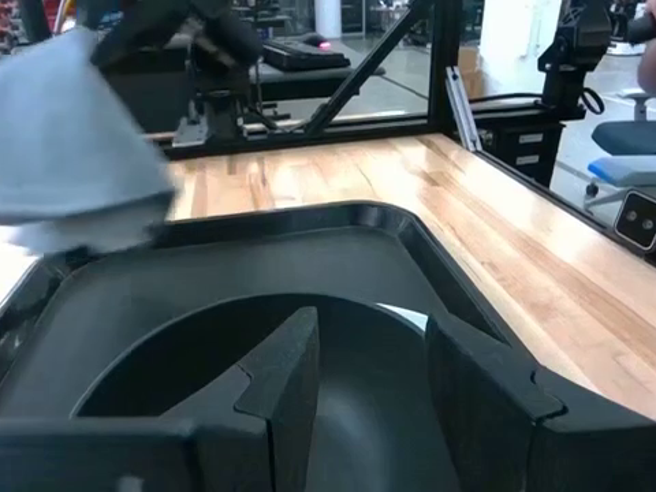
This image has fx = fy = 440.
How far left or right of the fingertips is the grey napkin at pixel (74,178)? 16.8 centimetres left
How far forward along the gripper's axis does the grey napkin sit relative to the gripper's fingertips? Approx. 17.0 centimetres
